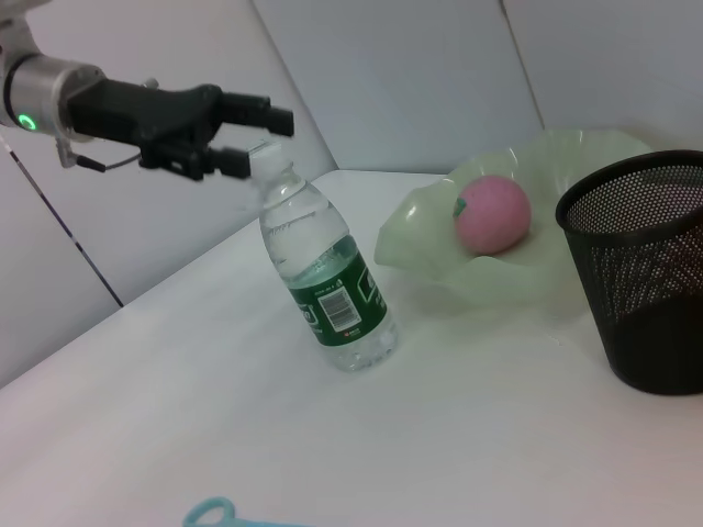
Query: Is the bottle slimmer than 4 cm?
1. Yes 2. No
Result: 2
Query: The scissors: which way does the pale green plate located at [415, 242] have to move to get there, right or left?
1. right 2. left
Result: 2
Query: If you start at the pale green plate located at [415, 242] and move toward the scissors in the picture, do you go down or up?
1. up 2. down
Result: 2
Query: In the image, is the scissors up or down from the bottle?
1. up 2. down
Result: 2
Query: Pick the scissors as your reference: is the bottle to the left or to the right in the frame?
1. right 2. left
Result: 1
